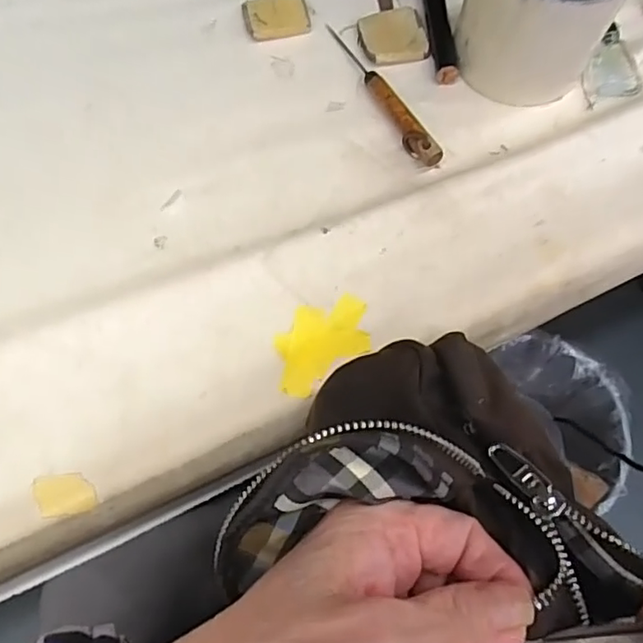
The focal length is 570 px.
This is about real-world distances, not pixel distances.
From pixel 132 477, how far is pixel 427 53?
0.29 meters

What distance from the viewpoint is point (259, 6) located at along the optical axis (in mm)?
348

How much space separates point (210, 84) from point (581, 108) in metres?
0.22

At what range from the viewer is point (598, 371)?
70.5 cm

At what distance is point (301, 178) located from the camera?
31.5 cm

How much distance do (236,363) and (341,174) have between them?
122 millimetres

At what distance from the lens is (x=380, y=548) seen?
170mm

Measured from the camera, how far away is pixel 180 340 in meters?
0.28

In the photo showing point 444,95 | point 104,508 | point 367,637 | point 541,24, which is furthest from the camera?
point 444,95

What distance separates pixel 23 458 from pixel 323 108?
0.797 ft

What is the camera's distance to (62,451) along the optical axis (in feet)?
0.85

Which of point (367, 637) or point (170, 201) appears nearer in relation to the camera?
point (367, 637)

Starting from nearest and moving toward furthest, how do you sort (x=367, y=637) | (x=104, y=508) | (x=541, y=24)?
(x=367, y=637)
(x=104, y=508)
(x=541, y=24)

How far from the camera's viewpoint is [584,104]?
332mm

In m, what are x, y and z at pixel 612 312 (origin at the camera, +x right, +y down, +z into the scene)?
(0.476, -0.015, 0.925)

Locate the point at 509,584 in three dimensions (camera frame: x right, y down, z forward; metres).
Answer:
(0.057, 0.080, 0.172)

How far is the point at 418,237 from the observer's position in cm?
30.1

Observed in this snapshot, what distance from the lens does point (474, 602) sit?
0.16 meters

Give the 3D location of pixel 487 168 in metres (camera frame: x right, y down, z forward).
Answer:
(0.092, -0.084, 0.314)

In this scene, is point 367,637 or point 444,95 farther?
point 444,95

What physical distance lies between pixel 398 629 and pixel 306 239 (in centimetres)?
19.5

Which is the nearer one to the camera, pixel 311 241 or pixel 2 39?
pixel 311 241

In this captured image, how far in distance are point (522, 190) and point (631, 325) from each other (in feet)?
2.49
